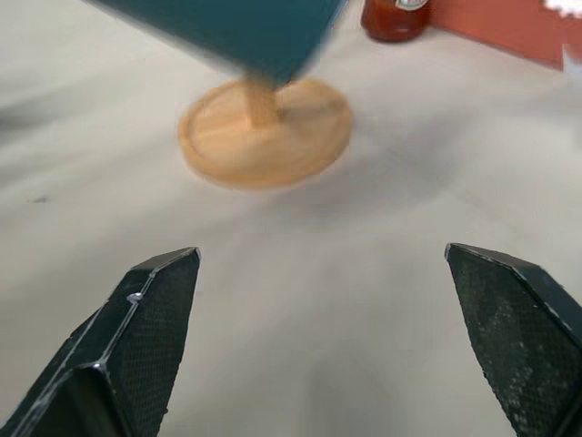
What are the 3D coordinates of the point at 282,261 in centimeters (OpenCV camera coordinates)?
(-0.2, 2.2, 18.6)

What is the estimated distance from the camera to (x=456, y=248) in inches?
3.77

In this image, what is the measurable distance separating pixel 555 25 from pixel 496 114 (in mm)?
96

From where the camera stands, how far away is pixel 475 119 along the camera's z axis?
256mm

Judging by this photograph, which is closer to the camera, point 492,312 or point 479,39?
point 492,312

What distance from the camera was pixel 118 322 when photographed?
6.2 cm

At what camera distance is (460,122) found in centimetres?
25.5

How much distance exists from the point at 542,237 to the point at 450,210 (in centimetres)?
4.6

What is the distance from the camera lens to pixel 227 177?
23.7 centimetres

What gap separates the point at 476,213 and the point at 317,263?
0.313ft

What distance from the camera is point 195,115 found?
0.929ft

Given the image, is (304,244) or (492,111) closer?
(304,244)

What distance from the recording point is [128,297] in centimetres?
6.7

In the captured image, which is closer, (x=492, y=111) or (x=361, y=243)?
(x=361, y=243)

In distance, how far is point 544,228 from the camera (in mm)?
188

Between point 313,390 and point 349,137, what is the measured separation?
0.18 meters

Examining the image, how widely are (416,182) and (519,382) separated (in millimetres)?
163

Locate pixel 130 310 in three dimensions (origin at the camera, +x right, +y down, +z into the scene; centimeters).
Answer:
(-2.8, 1.7, 6.4)

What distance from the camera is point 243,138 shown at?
0.827 ft

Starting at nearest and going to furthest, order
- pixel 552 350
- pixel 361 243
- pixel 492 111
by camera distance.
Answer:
1. pixel 552 350
2. pixel 361 243
3. pixel 492 111

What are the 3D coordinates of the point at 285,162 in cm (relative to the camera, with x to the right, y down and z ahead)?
(-0.1, -3.6, 23.4)

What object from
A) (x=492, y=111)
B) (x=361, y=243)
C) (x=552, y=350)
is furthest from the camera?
(x=492, y=111)

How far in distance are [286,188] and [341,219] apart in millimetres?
43
